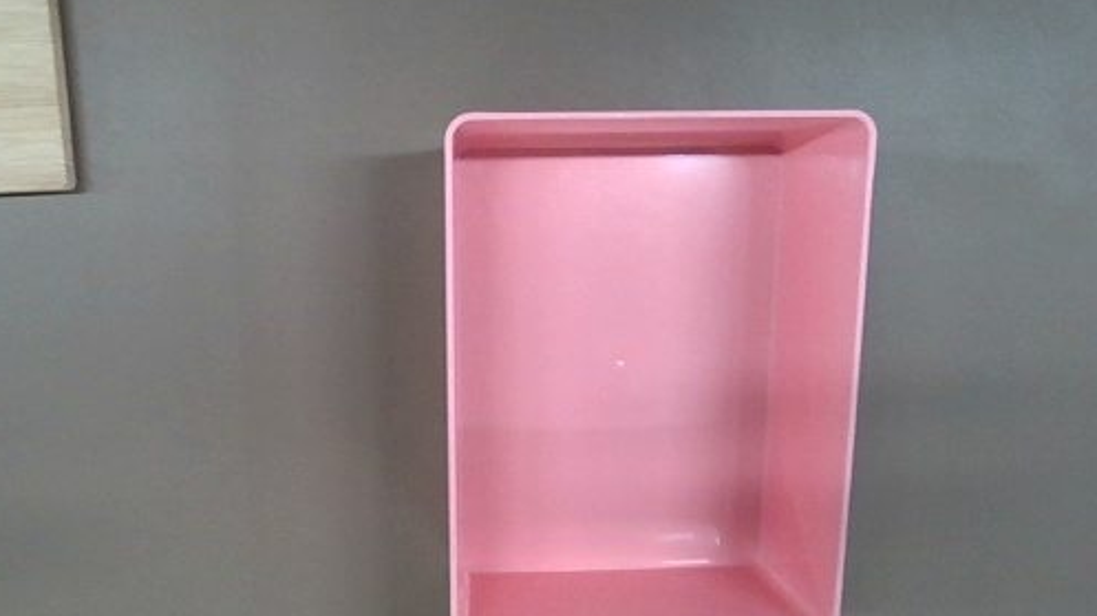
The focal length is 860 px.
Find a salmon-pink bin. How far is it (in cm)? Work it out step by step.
Pixel: (656, 268)
Endpoints: (449, 384), (858, 381)
Size in pixels = sqrt((858 - 449)**2 + (384 - 381)**2) = 409 px
Actual size ~ 25.7 cm
Depth = focal length * actual size / size in pixels = 860 * 25.7 / 409 = 54.0 cm
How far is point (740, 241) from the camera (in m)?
0.582
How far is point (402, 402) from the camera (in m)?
0.597
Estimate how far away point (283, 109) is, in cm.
56.0
